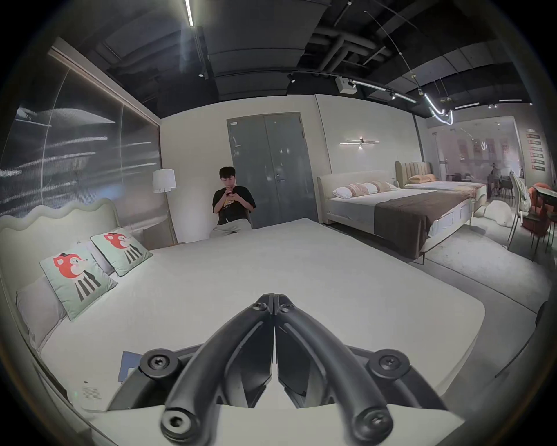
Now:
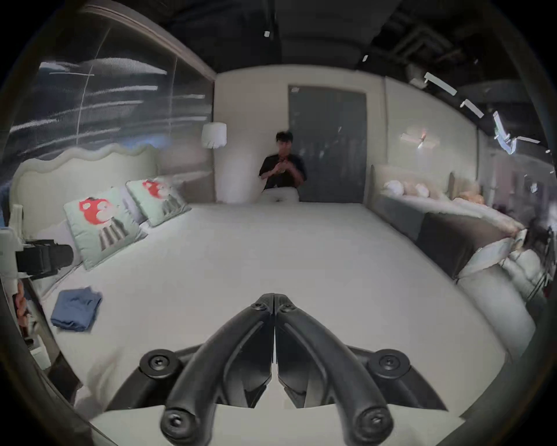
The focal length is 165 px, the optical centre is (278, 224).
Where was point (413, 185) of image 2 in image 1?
[361, 185]
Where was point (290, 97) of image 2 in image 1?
[230, 130]
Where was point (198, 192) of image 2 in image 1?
[157, 239]
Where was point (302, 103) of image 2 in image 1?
[241, 134]
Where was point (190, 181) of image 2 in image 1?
[148, 228]
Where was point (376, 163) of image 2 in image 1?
[321, 174]
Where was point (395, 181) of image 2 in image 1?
[343, 188]
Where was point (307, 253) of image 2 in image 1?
[253, 271]
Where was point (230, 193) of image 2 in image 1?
[187, 232]
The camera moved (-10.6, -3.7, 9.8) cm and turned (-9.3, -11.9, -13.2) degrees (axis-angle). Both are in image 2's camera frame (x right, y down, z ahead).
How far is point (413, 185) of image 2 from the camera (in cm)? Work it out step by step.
In image 1: (361, 185)
Lens distortion: too large to triangulate
Depth by eye ≈ 219.6 cm
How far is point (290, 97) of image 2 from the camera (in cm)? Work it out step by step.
In image 1: (230, 130)
Lens distortion: too large to triangulate
Depth by eye ≈ 233.9 cm
